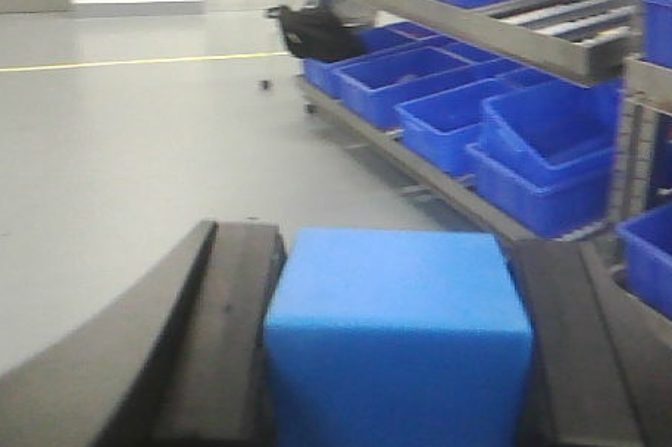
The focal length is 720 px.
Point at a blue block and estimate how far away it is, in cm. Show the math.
Position in the image: (400, 337)
Edge pixels: (269, 371), (527, 371)
Apparent span = 527 - 269 = 258 px
Real span ~ 3.1 cm
Distance from the camera = focal length * real span / apparent span = 720 * 3.1 / 258 = 8.7 cm
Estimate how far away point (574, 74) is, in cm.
156.0
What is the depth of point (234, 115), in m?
3.758
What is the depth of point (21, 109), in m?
3.790
